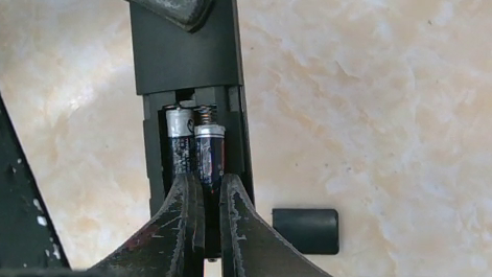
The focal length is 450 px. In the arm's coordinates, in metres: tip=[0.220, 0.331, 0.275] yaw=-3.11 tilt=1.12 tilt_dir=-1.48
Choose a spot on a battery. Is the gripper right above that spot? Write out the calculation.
Battery: pixel (180, 116)
Going straight down, the gripper lands at: (251, 214)
Gap right in the image: about -0.011 m
Gap up in the image: about 0.022 m
Image right, in the arm's axes = (cos(yaw), sin(yaw)) = (cos(-3.11), sin(-3.11)) = (-1.000, -0.032)
Image up, in the arm's axes = (-sin(yaw), cos(yaw)) = (0.032, -1.000)
Move = gap right * image right + gap up * image up = -0.011 * (-1.000, -0.032) + 0.022 * (0.032, -1.000) = (0.012, -0.022) m
Target = tip + move = (0.220, 0.331) + (0.012, -0.022) = (0.232, 0.309) m
Length of the move = sqrt(0.012^2 + (-0.022)^2) = 0.025 m
Lined up (within 0.02 m)? 0.025 >= 0.02, so no
